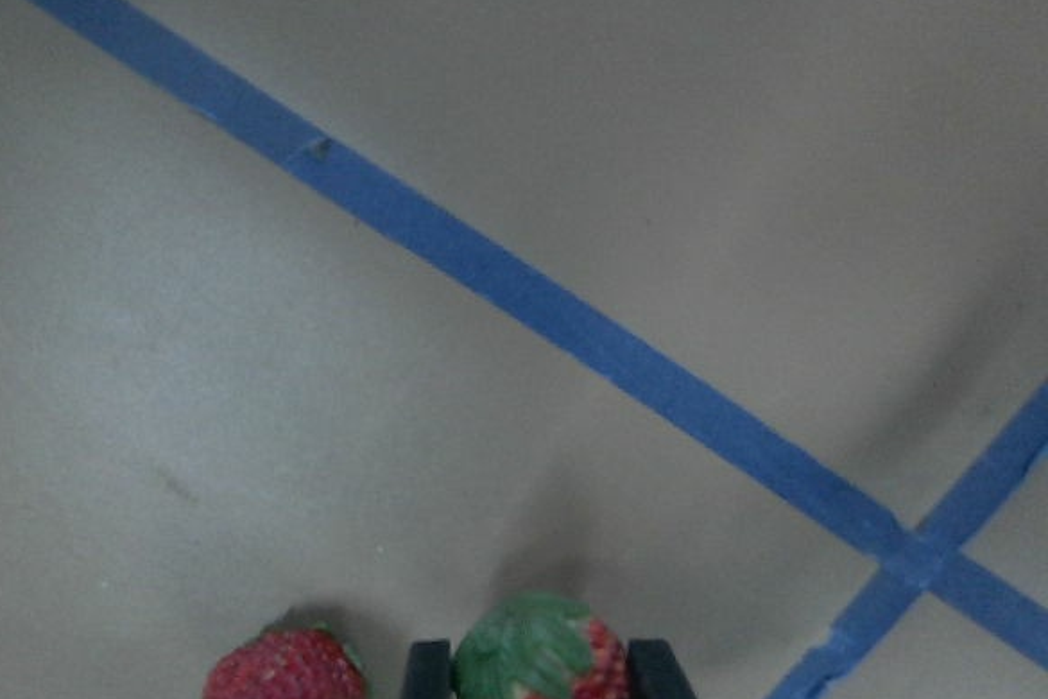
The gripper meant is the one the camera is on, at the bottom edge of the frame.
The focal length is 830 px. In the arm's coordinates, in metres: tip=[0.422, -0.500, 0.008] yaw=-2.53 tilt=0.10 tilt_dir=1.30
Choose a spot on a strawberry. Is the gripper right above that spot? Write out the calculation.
Strawberry: pixel (540, 667)
Where the gripper would land: (540, 693)
Gap right in the image: about 0.000 m
Gap up in the image: about 0.018 m
Image right, in the arm's axes = (cos(yaw), sin(yaw)) = (cos(-2.53), sin(-2.53)) = (-0.819, -0.574)
Image up, in the arm's axes = (-sin(yaw), cos(yaw)) = (0.574, -0.819)
Move = gap right * image right + gap up * image up = 0.000 * (-0.819, -0.574) + 0.018 * (0.574, -0.819) = (0.010, -0.015) m
Target = tip + move = (0.422, -0.500) + (0.010, -0.015) = (0.432, -0.515) m
Distance to move = sqrt(0.010^2 + (-0.015)^2) = 0.018 m
Lined up (within 0.02 m)? 0.018 < 0.02, so yes
